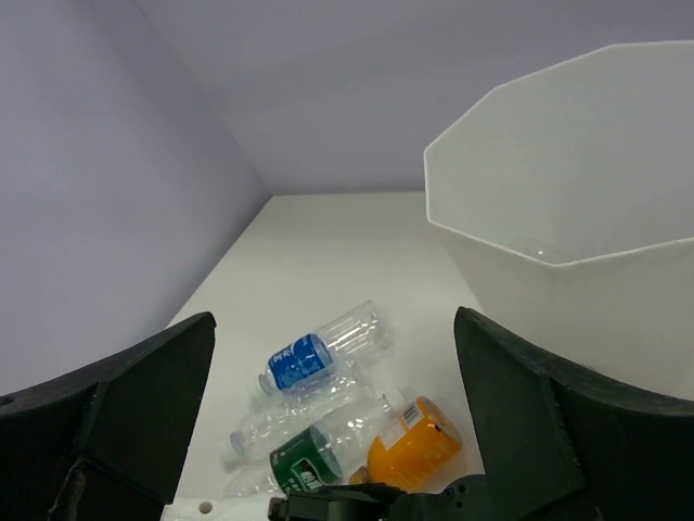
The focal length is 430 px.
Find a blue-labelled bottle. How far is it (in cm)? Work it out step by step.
Position in the image: (358, 337)
Opposite edges: (253, 394), (383, 323)
Size in the image = sqrt((383 - 253)**2 + (394 - 323)**2) = 148 px
Actual size ~ 20.7 cm
Distance from the camera = focal length * actual size / size in the image = 430 * 20.7 / 148 = 60.1 cm
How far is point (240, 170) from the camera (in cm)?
99.6
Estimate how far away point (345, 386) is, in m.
0.551
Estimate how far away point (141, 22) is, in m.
0.792
